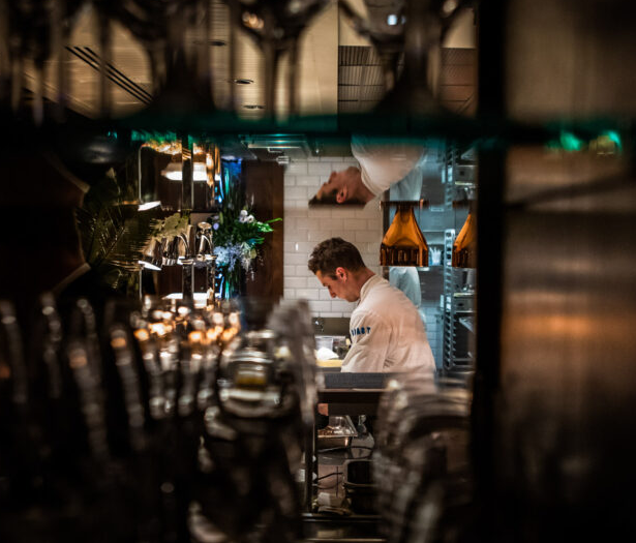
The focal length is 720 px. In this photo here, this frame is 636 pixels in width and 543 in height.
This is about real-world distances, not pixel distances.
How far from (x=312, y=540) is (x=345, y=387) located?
1.33 metres

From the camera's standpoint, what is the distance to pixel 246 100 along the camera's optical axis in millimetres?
5330

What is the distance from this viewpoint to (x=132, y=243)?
151 inches

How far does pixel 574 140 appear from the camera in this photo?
0.74m

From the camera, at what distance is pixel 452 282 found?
6.08 metres

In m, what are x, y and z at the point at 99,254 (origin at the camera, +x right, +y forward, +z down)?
(-1.11, 3.77, -0.08)

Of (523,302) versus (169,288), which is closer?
(523,302)

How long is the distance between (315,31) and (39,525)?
3194 millimetres

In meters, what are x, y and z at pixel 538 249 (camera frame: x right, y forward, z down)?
(0.32, 1.05, -0.03)

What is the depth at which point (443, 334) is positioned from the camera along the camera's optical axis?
7053mm

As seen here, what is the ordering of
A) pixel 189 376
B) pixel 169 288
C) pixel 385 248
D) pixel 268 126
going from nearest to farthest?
1. pixel 268 126
2. pixel 189 376
3. pixel 385 248
4. pixel 169 288

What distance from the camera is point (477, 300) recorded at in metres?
1.31

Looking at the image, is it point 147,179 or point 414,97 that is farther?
point 147,179

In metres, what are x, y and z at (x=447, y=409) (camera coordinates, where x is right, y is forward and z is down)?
(0.15, 0.86, 0.16)

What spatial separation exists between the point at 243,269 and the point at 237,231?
558 mm

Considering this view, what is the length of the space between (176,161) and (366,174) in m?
2.99

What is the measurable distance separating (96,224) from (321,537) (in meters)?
2.81

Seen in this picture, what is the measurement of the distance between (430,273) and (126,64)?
15.6ft

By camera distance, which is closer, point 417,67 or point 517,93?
point 417,67

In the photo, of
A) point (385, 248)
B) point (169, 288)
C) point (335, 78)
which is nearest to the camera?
point (385, 248)

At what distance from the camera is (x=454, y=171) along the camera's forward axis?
5.47m

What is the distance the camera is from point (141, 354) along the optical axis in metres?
1.28

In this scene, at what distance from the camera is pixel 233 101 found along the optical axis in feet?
2.47
